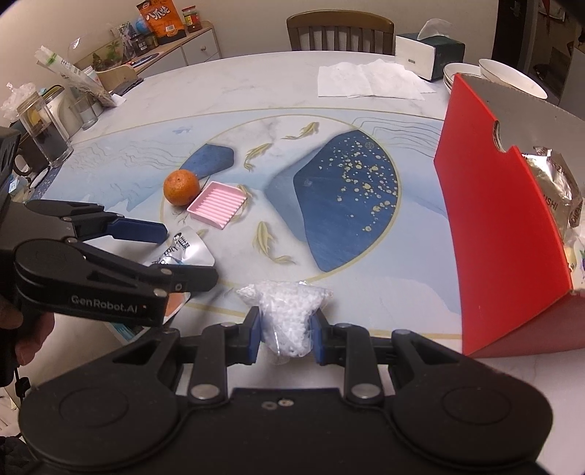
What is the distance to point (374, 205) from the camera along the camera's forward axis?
0.770 ft

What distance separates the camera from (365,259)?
0.206 metres

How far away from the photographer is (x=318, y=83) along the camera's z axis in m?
0.389

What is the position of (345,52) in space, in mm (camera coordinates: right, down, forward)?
(133, -442, 482)

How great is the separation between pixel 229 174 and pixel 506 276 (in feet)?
0.879

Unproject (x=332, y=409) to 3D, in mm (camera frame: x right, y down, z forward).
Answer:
(10, 35, 52)

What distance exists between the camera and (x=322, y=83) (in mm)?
387

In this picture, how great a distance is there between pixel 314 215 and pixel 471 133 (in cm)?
15.1

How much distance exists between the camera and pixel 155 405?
4.7 centimetres

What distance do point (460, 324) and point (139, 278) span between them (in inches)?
8.40

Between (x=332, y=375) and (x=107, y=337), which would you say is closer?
(x=332, y=375)

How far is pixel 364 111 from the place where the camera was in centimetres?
32.5

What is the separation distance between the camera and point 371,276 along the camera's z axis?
7.80 inches

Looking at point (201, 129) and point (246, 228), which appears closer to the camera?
point (246, 228)

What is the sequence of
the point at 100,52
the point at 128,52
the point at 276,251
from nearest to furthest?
the point at 276,251, the point at 100,52, the point at 128,52

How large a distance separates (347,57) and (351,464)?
24.42 inches

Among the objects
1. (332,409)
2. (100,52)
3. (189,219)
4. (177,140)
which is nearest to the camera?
(332,409)

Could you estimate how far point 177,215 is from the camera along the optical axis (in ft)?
0.858

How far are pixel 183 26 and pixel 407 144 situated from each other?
1.154m

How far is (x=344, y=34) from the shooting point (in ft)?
2.904

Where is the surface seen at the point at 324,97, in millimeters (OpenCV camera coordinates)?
(58, -229, 360)

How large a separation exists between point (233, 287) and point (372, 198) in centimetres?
14.6

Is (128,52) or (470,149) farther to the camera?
(128,52)
